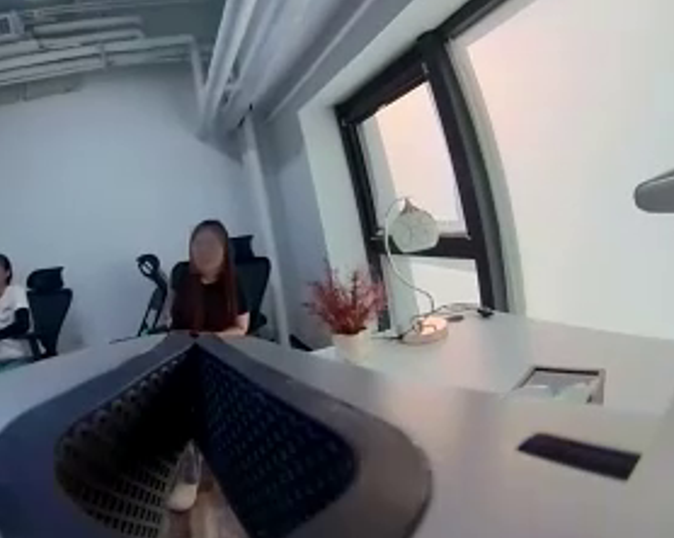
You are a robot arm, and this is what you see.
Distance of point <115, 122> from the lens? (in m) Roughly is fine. Point <115, 122> appears at a camera distance of 2.57 meters.
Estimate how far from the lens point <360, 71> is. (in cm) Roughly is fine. The distance from the camera to point <360, 71> is 171 centimeters.
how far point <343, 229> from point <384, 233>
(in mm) The Euclidean distance from point <343, 229> to point <384, 233> measures 249 millimeters.
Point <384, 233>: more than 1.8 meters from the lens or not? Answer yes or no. yes
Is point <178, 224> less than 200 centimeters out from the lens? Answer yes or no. no
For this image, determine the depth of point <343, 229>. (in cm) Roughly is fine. Looking through the camera, point <343, 229> is about 236 centimeters away.
